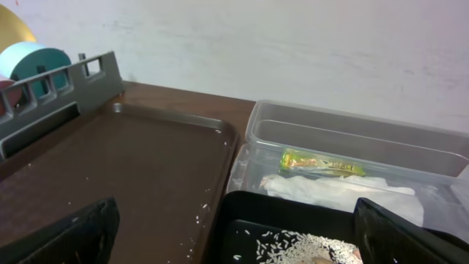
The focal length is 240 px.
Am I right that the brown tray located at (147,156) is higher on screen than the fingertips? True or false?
True
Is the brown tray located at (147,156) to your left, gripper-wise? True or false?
True
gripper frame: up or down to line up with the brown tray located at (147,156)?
Down
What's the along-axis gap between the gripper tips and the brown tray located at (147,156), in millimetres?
257 millimetres
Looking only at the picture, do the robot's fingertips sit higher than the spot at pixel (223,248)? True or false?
True
